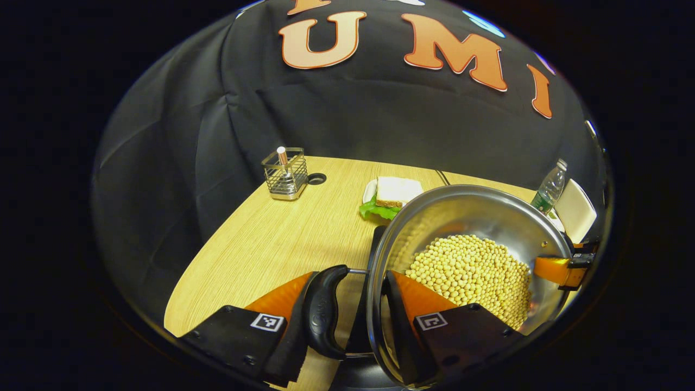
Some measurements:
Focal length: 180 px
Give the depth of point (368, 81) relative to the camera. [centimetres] About 43.1 cm
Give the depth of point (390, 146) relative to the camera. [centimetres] About 57.8 cm
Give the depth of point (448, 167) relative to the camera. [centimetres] About 56.7 cm
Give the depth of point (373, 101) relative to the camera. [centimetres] About 48.1 cm
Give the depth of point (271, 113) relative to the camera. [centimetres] About 58.1 cm
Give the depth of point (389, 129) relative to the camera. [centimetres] About 53.6 cm
